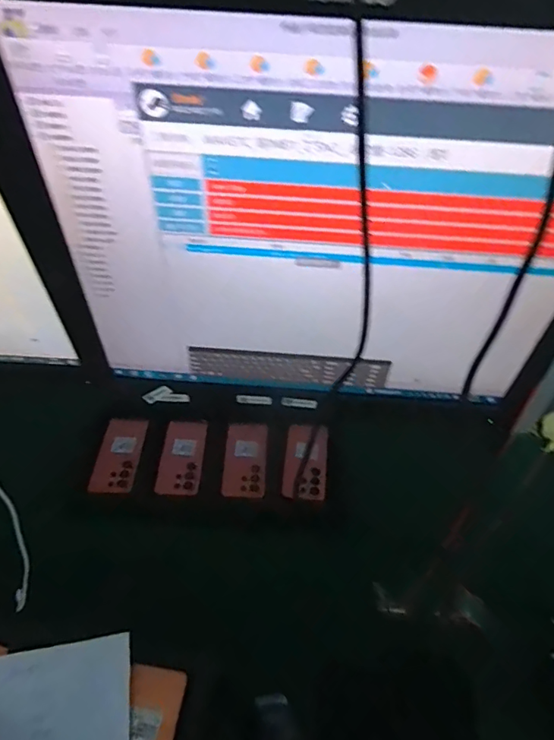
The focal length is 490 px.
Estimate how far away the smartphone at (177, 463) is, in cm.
89.4
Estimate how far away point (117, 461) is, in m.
0.899
